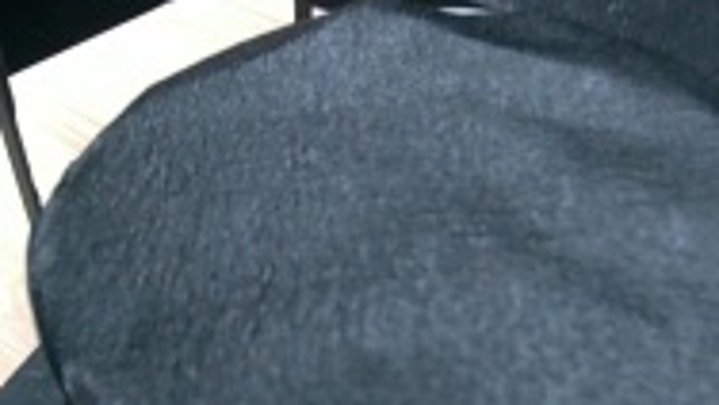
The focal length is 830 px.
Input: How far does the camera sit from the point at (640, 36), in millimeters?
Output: approximately 168mm
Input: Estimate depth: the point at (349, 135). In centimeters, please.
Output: approximately 5.9cm
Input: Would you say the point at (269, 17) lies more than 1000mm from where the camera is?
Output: no
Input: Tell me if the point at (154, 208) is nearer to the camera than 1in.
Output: no
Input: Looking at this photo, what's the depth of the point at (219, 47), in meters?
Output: approximately 0.619m
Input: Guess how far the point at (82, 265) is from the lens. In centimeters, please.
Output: approximately 5.1cm
